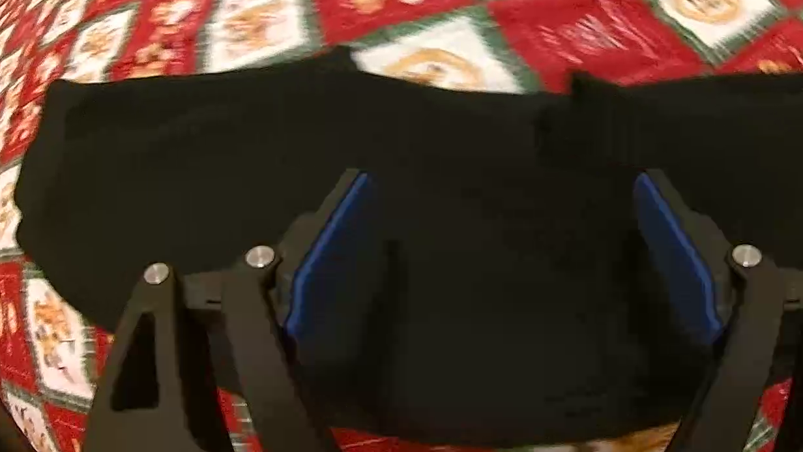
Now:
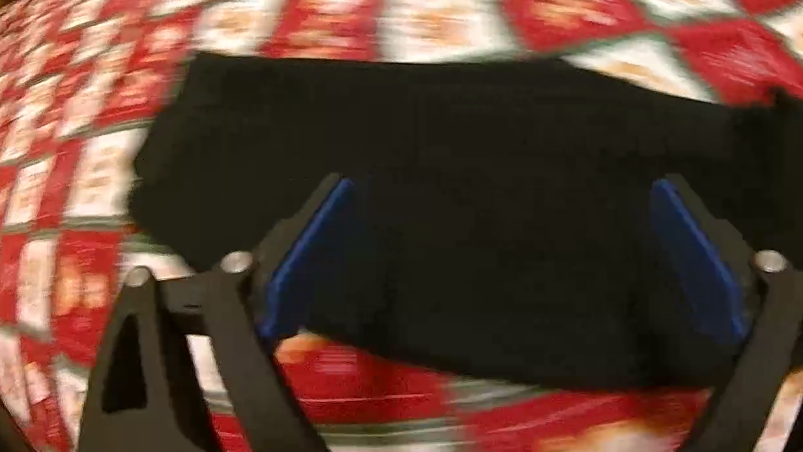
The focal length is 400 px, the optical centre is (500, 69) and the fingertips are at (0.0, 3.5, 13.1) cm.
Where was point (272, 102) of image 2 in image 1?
[112, 127]
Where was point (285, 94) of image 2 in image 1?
[119, 118]
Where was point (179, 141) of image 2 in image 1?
[56, 173]
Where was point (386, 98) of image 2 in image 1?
[178, 115]
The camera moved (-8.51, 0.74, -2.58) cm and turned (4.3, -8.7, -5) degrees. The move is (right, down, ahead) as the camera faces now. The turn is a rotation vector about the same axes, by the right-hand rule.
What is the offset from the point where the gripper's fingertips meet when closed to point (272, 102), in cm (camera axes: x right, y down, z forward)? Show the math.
Same point in image 1: (112, 127)
Lens distortion: too large to triangulate
Depth by eye ≈ 20.3 cm
Right of the camera ≈ -13.2 cm
Down from the camera ≈ 1.9 cm
Offset = (right, down, depth) - fingertips = (-13.2, 1.9, 20.3) - (0.0, 3.5, 13.1) = (-13.2, -1.6, 7.2) cm
Would closing now pinch that exact spot? no
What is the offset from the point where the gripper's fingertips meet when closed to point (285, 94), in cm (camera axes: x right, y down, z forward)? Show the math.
Same point in image 1: (119, 118)
Lens distortion: too large to triangulate
Depth by eye ≈ 20.6 cm
Right of the camera ≈ -12.4 cm
Down from the camera ≈ 1.4 cm
Offset = (right, down, depth) - fingertips = (-12.4, 1.4, 20.6) - (0.0, 3.5, 13.1) = (-12.4, -2.1, 7.5) cm
Would closing now pinch that exact spot? no
